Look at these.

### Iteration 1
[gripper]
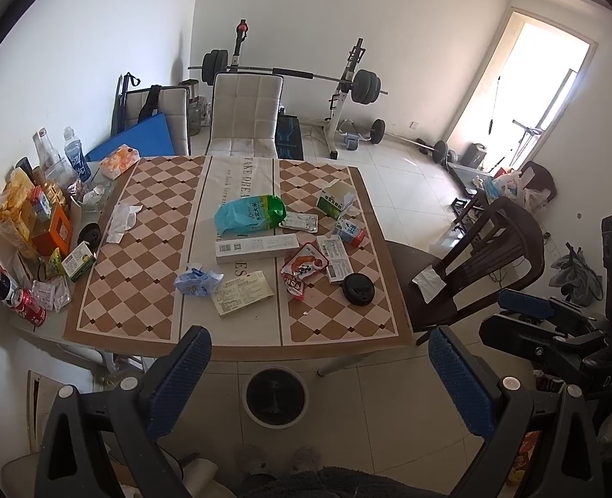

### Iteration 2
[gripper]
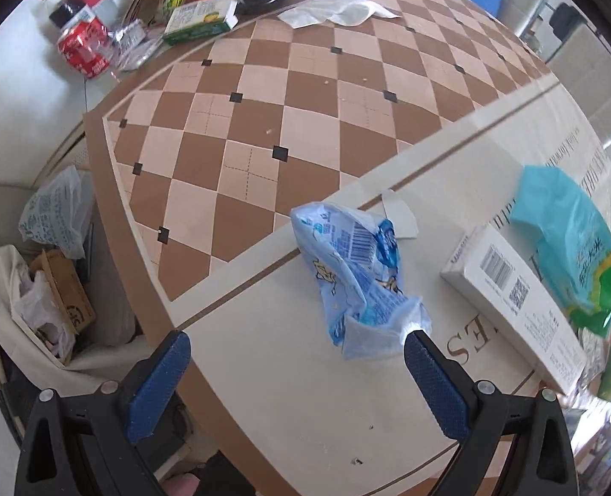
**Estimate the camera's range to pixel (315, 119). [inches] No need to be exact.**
8

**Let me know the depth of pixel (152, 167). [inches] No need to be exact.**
8

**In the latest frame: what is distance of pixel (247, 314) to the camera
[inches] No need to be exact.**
8

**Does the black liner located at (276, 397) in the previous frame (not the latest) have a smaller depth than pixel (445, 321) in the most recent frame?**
no

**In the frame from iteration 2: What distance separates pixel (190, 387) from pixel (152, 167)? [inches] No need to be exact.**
8

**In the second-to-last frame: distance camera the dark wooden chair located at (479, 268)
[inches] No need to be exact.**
39

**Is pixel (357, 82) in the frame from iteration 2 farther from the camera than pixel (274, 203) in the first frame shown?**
no

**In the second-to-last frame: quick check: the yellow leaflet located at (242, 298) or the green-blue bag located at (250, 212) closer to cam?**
yellow leaflet

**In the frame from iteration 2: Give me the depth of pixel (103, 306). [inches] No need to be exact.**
19

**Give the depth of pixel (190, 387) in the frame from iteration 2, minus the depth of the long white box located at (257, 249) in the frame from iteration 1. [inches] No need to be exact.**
-18

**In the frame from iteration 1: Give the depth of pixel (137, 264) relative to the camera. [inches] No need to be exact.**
22

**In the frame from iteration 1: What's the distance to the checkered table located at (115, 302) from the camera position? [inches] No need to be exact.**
19

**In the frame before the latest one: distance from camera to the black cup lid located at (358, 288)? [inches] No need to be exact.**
25

